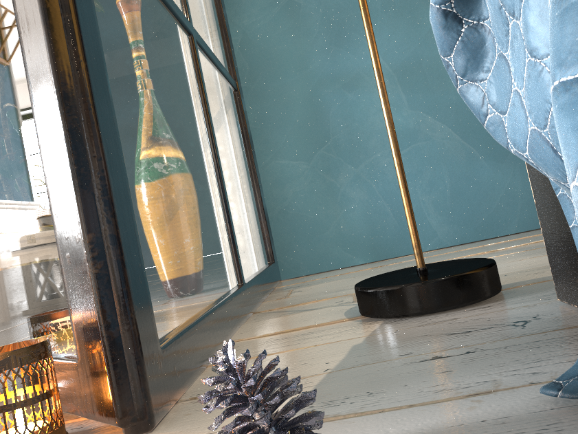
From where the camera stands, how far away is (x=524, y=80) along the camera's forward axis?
0.37 m

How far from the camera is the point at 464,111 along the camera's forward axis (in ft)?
6.34

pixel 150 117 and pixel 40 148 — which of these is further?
pixel 150 117

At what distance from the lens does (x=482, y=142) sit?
193 centimetres

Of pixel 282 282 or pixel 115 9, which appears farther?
pixel 282 282

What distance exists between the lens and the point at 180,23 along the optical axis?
1224mm

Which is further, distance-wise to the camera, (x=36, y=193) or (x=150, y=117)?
(x=150, y=117)

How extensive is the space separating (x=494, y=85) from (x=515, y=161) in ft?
5.23

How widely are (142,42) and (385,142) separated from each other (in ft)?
3.86

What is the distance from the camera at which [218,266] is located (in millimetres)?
1121

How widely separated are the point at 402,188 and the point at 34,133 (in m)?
0.58

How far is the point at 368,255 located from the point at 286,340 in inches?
41.6

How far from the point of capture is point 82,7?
64cm

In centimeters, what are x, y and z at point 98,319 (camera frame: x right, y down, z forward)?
(-19, 10, 60)

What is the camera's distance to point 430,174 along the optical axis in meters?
1.94

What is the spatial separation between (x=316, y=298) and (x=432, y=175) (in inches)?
30.4

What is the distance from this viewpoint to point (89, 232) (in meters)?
0.60

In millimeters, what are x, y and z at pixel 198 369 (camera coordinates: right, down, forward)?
(-120, 201, 810)

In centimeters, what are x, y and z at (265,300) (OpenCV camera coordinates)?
(-6, 21, 154)

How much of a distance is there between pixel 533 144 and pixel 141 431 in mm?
453

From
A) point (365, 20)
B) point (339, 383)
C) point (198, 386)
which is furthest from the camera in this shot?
point (365, 20)

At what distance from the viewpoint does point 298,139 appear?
6.48 ft

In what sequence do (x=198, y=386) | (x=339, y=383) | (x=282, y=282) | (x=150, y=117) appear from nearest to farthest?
(x=339, y=383), (x=198, y=386), (x=150, y=117), (x=282, y=282)
